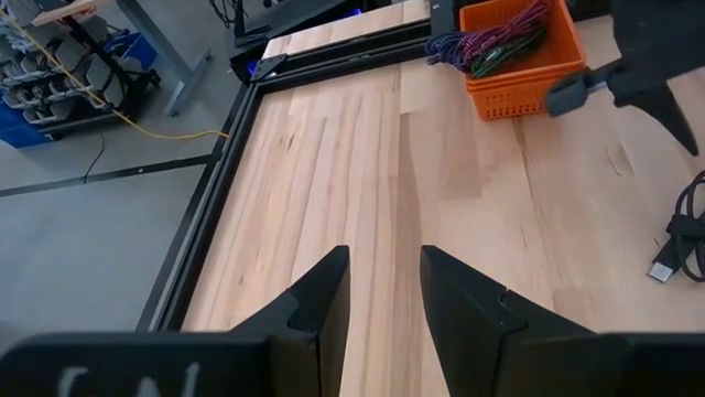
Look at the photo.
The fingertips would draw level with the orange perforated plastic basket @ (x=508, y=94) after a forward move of 0.305 meters.
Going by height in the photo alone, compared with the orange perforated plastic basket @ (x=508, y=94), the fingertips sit lower.
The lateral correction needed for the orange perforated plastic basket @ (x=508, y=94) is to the right.
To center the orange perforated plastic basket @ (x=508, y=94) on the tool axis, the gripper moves 0.154 meters to the right and 0.033 meters up.
